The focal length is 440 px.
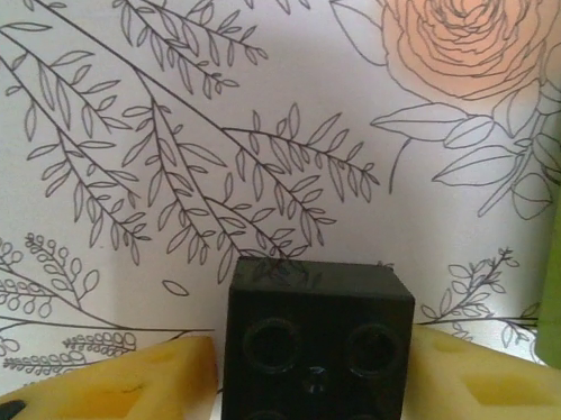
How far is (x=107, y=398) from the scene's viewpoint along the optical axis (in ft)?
0.243

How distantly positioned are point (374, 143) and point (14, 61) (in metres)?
0.073

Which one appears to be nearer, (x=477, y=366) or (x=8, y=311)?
(x=477, y=366)

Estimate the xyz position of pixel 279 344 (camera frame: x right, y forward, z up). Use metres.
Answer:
(0.000, 0.079, -0.024)

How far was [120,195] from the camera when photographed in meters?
0.090

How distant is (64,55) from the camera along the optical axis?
85 millimetres

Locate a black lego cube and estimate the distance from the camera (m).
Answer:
[315,357], 0.079 m

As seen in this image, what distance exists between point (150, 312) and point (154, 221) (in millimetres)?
20

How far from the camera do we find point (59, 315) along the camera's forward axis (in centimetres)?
9.4

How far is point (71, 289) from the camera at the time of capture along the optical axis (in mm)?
93

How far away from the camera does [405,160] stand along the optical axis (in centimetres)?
8.9

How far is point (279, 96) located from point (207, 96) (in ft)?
0.047

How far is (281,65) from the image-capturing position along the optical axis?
0.280 ft

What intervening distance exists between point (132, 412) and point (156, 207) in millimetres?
40

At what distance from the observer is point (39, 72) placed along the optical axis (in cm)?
8.5

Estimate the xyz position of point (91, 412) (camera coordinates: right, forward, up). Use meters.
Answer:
(-0.030, 0.071, -0.032)
